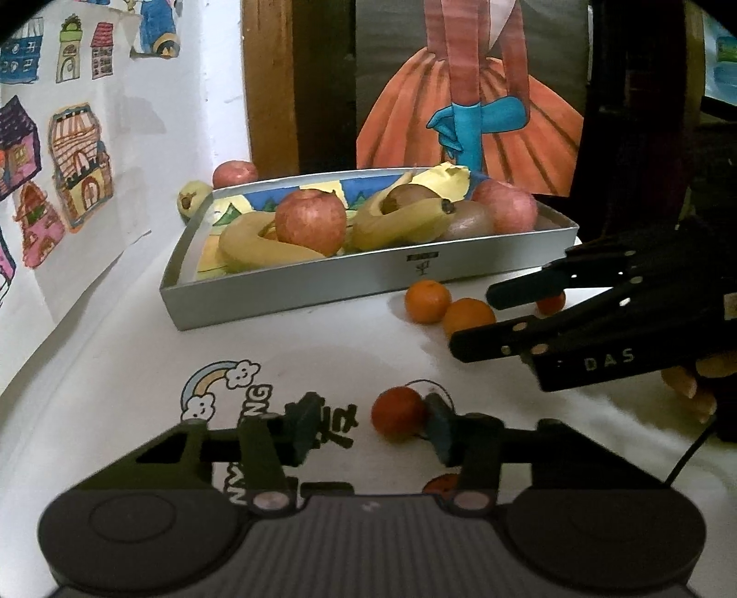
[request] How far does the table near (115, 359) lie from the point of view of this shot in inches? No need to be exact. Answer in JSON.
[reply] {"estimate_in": 8}
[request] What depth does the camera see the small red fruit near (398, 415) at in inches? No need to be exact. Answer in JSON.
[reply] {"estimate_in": 6}
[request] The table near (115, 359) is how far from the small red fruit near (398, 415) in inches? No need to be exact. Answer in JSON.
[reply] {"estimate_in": 8}
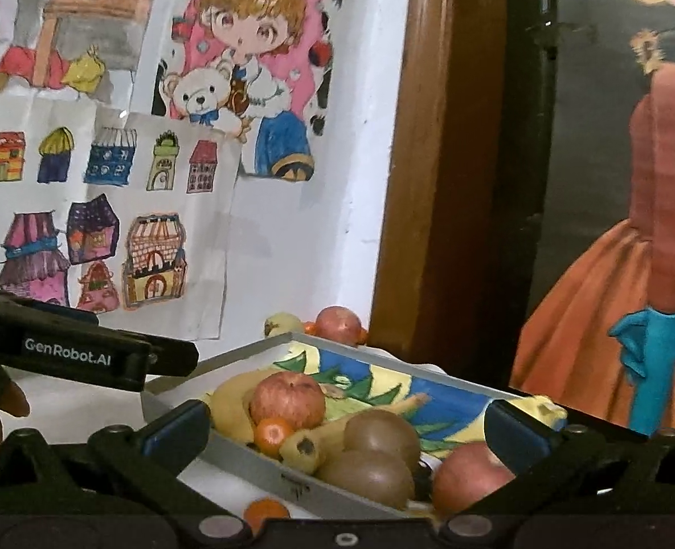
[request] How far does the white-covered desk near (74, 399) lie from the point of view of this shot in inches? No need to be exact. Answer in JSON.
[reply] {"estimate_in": 14}
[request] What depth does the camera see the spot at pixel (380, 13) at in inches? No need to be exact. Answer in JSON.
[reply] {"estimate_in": 24}
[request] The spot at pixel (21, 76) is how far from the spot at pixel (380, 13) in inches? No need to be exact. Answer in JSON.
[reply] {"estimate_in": 21}
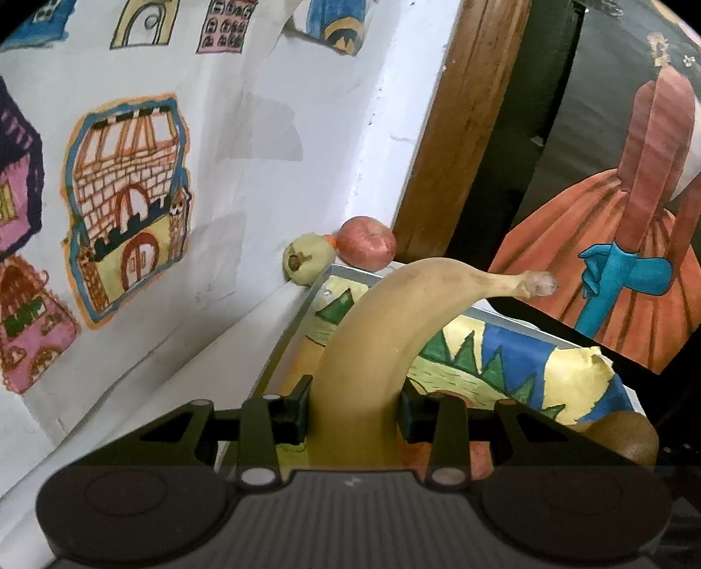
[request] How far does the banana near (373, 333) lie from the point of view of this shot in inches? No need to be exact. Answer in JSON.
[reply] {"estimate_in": 5}
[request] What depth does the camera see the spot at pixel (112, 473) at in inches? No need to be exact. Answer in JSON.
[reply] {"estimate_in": 2}
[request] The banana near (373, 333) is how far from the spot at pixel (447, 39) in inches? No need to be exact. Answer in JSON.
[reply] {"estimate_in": 14}
